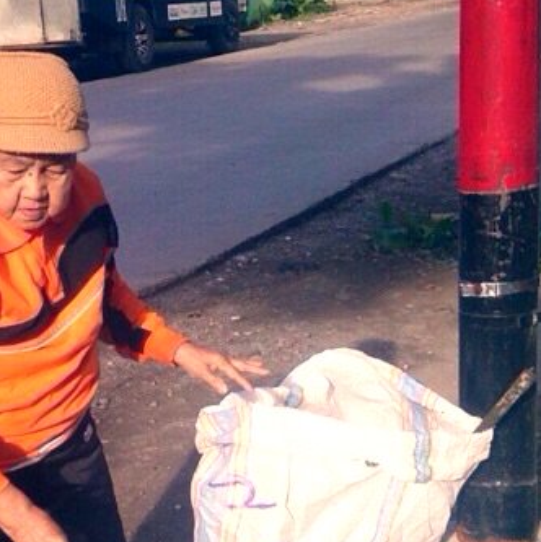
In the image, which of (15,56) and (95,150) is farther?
(95,150)

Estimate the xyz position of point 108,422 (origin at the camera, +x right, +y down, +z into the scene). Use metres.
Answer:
(-0.63, 0.59, 5.20)

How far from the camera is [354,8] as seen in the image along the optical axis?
107ft

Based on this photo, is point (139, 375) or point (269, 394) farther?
point (139, 375)

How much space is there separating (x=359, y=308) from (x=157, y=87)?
417 inches

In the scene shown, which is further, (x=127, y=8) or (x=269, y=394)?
(x=127, y=8)

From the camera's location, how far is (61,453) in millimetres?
2769

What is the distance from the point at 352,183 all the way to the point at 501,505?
657cm

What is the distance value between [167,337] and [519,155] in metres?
0.86

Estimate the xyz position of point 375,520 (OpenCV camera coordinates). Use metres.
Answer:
(0.21, 0.49, 2.63)

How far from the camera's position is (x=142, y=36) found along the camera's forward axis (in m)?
20.0

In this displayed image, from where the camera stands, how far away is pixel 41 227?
2.47 metres

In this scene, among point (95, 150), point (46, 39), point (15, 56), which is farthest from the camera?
point (46, 39)

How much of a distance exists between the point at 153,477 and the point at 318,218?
13.6ft

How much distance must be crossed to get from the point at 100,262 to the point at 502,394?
93cm

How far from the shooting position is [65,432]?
2.76 m

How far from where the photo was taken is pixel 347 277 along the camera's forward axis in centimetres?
722

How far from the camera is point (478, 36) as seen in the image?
2868 millimetres

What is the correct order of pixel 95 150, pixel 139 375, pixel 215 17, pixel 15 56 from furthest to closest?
pixel 215 17, pixel 95 150, pixel 139 375, pixel 15 56

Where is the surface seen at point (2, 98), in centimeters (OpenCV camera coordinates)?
(-45, -29, 228)

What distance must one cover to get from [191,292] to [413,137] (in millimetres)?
4827

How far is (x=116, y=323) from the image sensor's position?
302 cm

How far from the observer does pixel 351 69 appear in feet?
57.0
